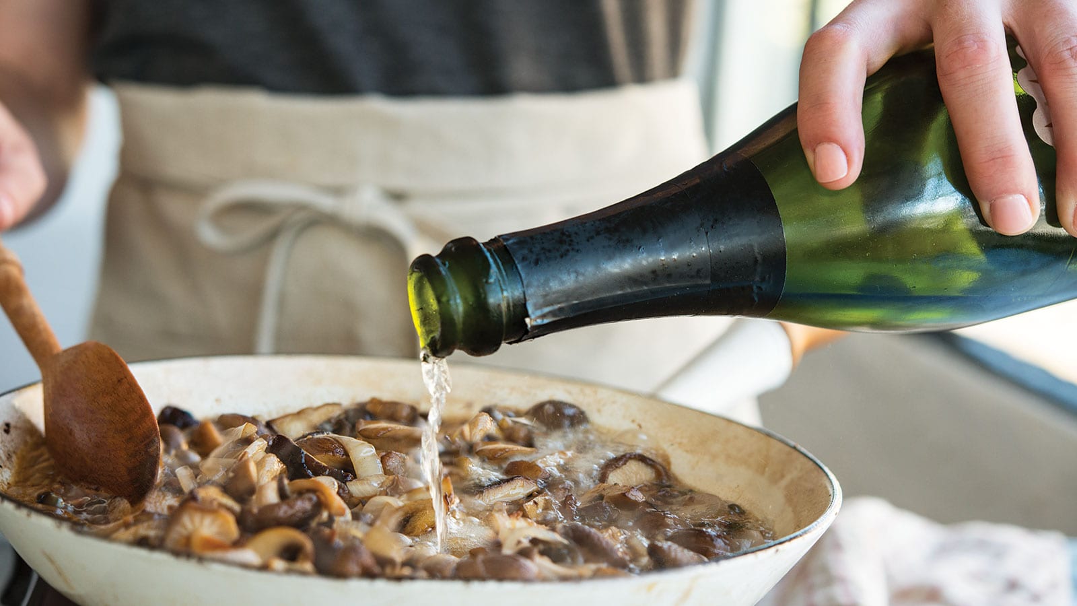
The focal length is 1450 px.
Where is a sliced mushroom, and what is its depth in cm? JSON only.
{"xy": [301, 460], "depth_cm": 42.3}
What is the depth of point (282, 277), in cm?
72.3
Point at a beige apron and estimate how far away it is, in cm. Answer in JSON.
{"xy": [367, 211], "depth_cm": 70.1}
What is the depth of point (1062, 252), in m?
0.493
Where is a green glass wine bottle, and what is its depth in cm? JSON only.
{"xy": [775, 238], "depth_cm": 46.8}
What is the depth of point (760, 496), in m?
0.452
